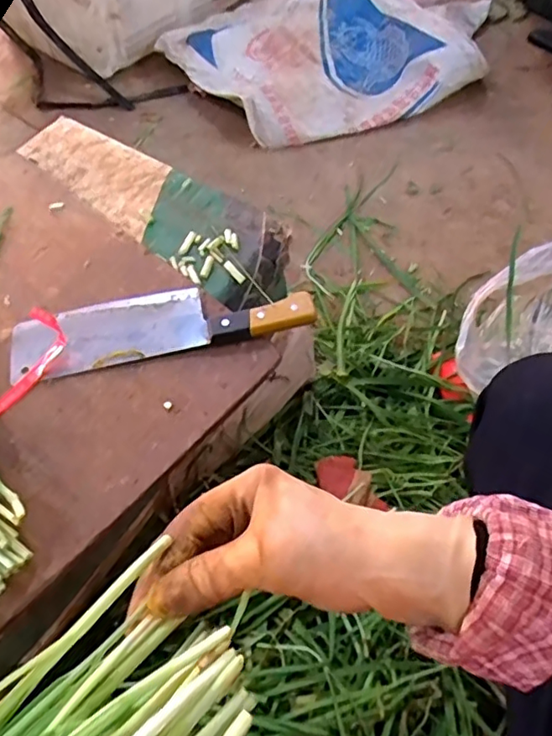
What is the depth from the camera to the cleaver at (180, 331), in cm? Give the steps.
Edge pixels: (9, 355), (311, 295)
Real span across the line of sight ≈ 27.9 cm
Span in the image = √((311 − 9)² + (355 − 295)²) = 308 px
Focal length ≈ 560 px
Distance = focal length × real span / span in the image = 560 × 27.9 / 308 = 50.7 cm
